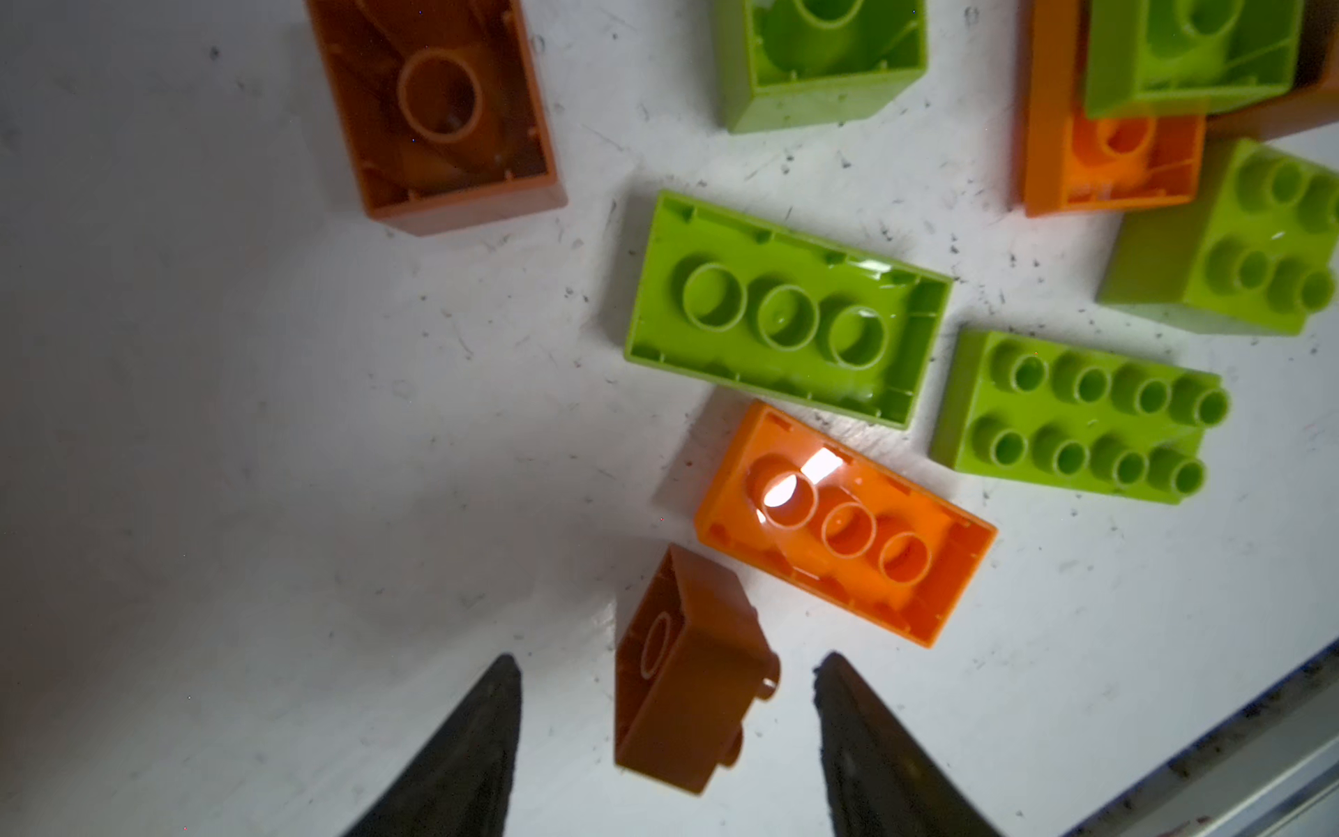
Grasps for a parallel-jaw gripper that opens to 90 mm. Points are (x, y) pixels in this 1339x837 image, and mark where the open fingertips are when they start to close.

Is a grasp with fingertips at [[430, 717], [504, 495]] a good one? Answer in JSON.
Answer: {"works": false, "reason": "misses"}

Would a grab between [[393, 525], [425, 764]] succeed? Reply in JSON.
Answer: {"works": false, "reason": "misses"}

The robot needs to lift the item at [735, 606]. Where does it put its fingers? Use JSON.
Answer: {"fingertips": [[564, 619], [782, 693]]}

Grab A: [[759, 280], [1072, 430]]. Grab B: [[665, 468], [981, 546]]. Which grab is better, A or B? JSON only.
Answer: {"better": "B", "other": "finger_hits_object"}

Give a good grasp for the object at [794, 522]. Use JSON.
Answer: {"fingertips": [[570, 308], [931, 418]]}

